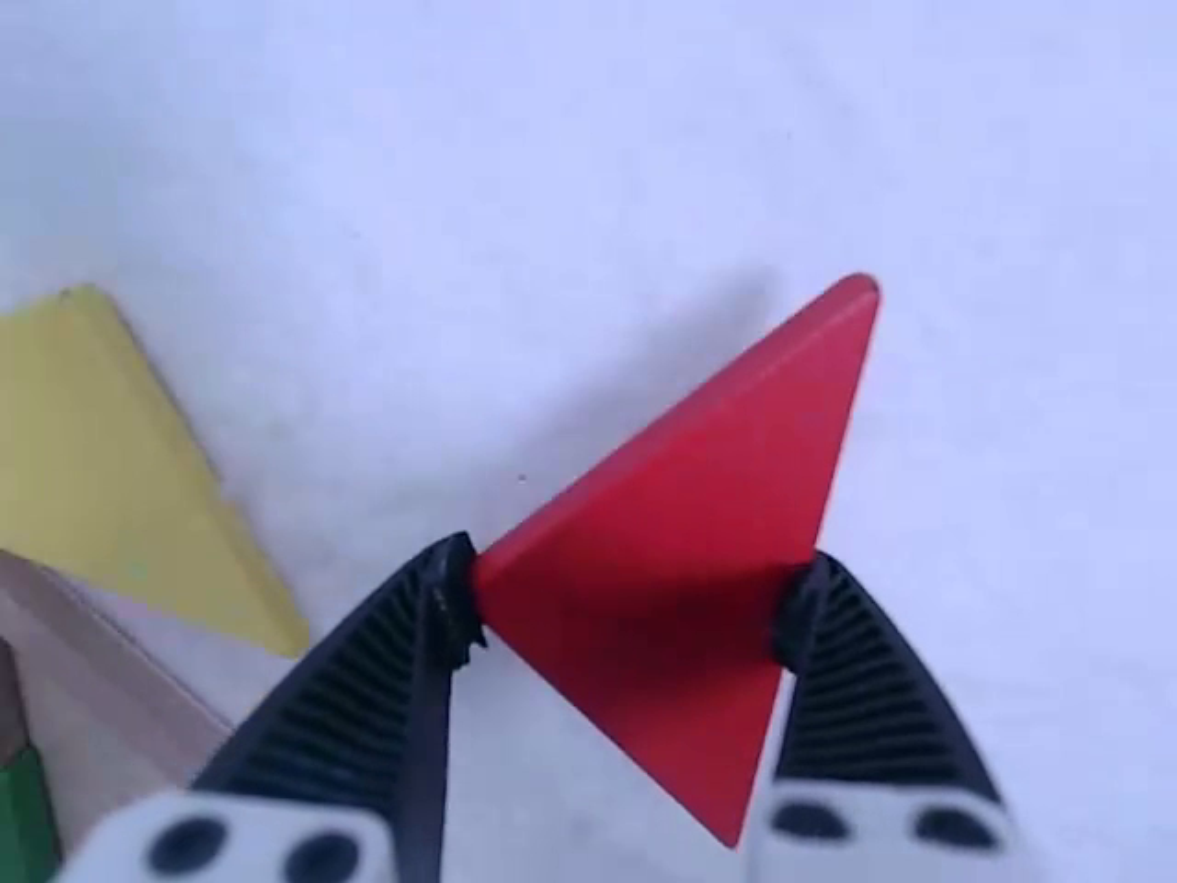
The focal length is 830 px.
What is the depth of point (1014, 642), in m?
0.147
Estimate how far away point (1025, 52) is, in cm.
10.9
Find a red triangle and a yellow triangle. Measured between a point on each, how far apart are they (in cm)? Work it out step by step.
Red triangle: at (635, 589), depth ≈ 12.2 cm
Yellow triangle: at (113, 501), depth ≈ 13.5 cm
Offset across the image ≈ 8.5 cm
Depth offset = 13.5 - 12.2 = 1.3 cm
Total distance = sqrt(offset across the image^2 + depth offset^2) = sqrt(8.5^2 + 1.3^2) = 8.6 cm
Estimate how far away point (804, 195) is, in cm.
11.7
